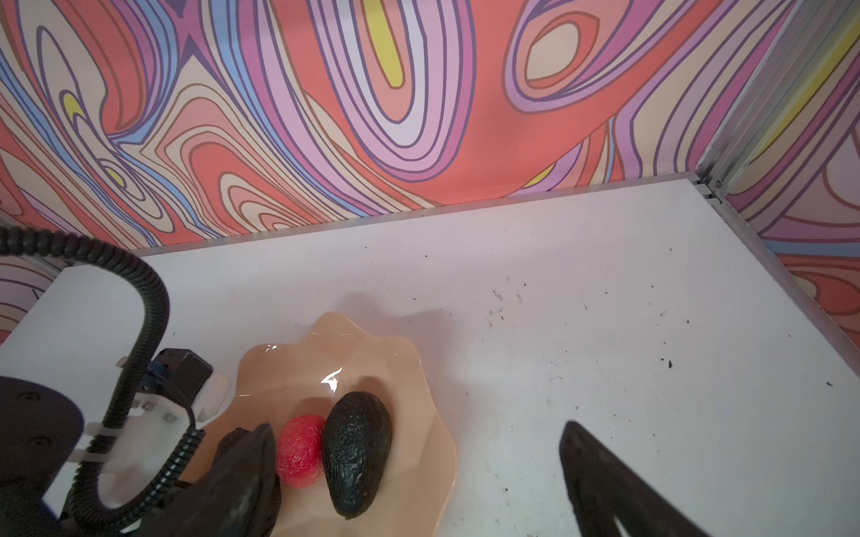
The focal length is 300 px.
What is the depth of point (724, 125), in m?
0.421
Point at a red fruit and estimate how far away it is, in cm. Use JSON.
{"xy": [300, 441], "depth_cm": 27.3}
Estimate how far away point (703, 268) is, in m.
0.360
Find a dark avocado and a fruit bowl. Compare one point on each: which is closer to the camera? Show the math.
Dark avocado: pixel (356, 431), depth ≈ 26.2 cm
Fruit bowl: pixel (294, 379), depth ≈ 33.8 cm
Depths: 26.2 < 33.8
Answer: dark avocado
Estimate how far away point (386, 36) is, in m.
0.355
